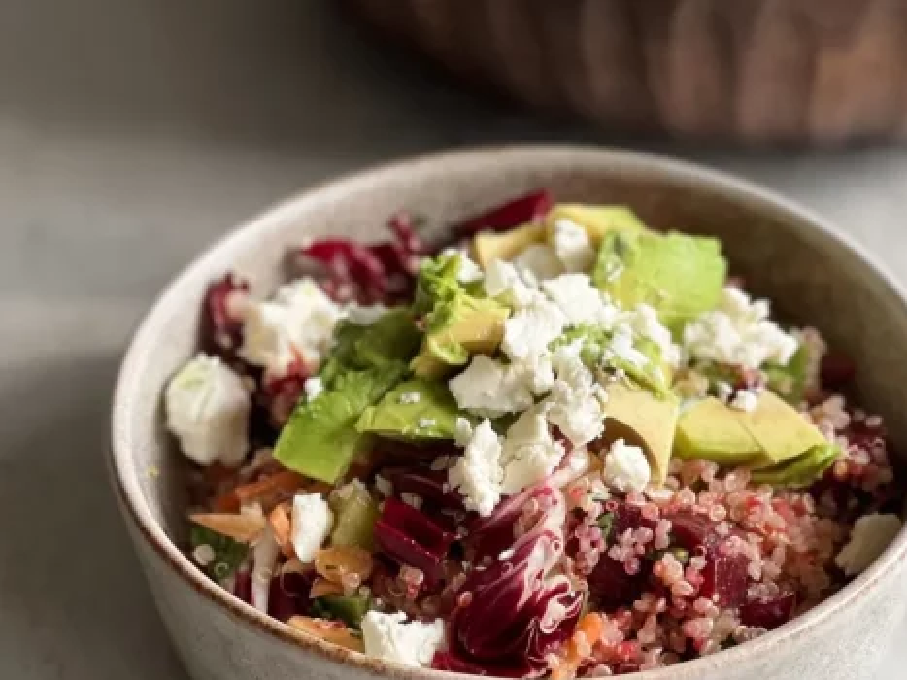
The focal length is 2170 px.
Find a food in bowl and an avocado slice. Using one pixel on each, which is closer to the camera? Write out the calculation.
Food in bowl: pixel (527, 449), depth ≈ 37.7 cm
Avocado slice: pixel (661, 272), depth ≈ 42.3 cm
Comparison: 37.7 < 42.3
Closer: food in bowl
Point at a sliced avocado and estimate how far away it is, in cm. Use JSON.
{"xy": [744, 434], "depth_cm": 39.7}
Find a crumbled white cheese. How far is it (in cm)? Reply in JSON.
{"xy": [208, 410], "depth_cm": 41.8}
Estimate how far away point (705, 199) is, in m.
0.452
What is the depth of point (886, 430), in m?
0.421
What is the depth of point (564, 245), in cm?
42.8
